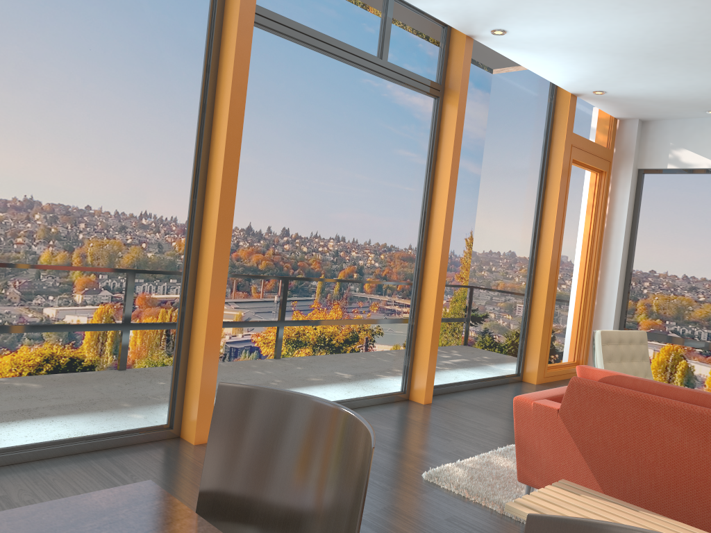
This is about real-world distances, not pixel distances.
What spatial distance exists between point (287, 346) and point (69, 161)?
191 cm

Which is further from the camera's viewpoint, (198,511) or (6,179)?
(6,179)

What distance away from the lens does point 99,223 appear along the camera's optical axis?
3346mm

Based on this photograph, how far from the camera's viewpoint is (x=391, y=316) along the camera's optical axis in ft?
16.9

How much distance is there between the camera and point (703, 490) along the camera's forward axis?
2501mm

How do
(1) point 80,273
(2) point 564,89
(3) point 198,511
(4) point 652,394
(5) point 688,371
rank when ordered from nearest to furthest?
(3) point 198,511 → (4) point 652,394 → (1) point 80,273 → (2) point 564,89 → (5) point 688,371

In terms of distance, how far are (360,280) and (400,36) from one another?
196 centimetres

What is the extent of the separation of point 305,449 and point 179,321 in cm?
261

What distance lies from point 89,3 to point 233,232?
1508mm

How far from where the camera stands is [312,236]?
443cm

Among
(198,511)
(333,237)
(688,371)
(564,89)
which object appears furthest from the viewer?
(688,371)

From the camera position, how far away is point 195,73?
366 cm

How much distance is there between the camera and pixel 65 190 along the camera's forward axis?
3.20m

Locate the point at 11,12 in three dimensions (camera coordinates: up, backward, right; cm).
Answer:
(119, -295, -165)

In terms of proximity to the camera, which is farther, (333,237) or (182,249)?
(333,237)

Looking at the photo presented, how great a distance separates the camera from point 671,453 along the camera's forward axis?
2572 millimetres

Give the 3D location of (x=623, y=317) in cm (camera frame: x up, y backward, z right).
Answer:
(-69, -750, 327)

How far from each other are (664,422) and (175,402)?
267 cm

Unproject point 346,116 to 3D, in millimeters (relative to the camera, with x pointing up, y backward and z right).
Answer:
(1074, -4563, -64)

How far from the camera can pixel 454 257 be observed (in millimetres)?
5697

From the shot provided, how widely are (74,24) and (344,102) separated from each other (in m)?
1.93

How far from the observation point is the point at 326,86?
173 inches
